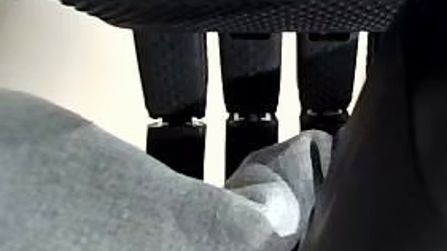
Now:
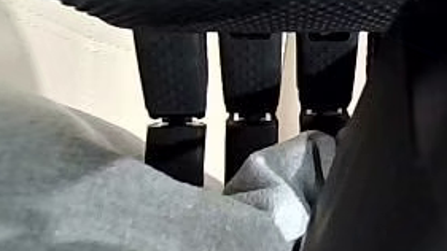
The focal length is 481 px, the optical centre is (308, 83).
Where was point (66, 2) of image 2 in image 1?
on the gripper
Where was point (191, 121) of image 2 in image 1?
on the gripper
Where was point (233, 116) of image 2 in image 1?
on the gripper
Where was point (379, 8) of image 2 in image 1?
on the gripper
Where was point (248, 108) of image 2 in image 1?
on the gripper
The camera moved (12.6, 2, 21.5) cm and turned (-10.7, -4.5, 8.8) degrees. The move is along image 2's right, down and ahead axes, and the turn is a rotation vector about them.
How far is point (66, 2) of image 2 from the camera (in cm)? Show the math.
Match in image 1: it moves with the camera, so can't triangulate
Depth ≈ 8.1 cm
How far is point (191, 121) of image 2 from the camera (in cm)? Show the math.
Match in image 1: it moves with the camera, so can't triangulate
Depth ≈ 15.3 cm
